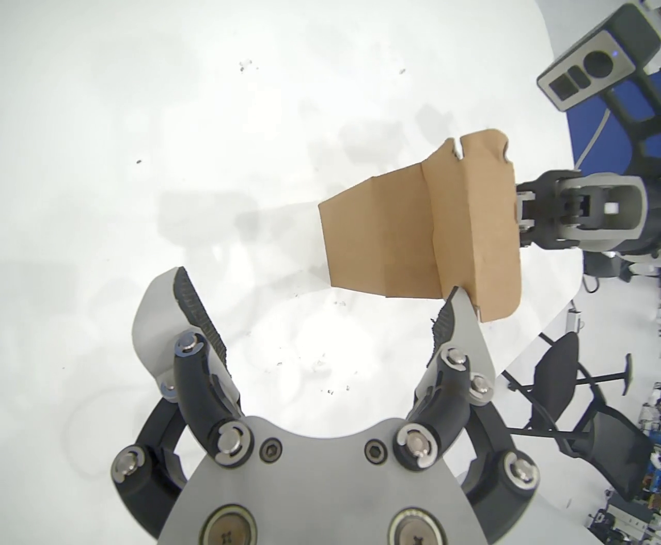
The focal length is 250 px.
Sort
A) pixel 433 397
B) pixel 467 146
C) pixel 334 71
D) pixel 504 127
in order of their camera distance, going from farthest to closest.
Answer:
pixel 504 127 → pixel 334 71 → pixel 467 146 → pixel 433 397

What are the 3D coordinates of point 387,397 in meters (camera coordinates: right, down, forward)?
(0.077, 0.137, 0.285)

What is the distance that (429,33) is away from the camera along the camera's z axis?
27.3 centimetres

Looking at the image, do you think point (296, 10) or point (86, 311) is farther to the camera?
point (296, 10)

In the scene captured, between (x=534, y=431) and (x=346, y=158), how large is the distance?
1.561 meters

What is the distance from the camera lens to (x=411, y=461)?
5.4 centimetres

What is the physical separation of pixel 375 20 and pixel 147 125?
0.827ft

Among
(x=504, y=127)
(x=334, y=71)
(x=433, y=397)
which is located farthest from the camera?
(x=504, y=127)

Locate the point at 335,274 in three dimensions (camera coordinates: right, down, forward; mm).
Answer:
(13, -4, 226)

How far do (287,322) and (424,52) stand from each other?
1.120 ft

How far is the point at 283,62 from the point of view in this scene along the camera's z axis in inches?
7.99

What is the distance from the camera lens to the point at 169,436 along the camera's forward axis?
3.07 inches

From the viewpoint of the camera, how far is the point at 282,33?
0.200 m

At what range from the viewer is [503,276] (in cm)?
10.9

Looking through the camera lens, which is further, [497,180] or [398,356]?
[398,356]

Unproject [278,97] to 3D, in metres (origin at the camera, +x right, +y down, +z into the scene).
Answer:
(-0.036, -0.153, 0.204)

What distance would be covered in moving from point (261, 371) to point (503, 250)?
196 mm

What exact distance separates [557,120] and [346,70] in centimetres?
47.1

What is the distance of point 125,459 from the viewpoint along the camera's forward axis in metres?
0.065

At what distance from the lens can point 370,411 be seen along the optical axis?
275 mm

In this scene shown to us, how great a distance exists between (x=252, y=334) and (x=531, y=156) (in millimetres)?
509

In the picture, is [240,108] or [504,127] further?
[504,127]

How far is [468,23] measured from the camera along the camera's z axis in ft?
0.989
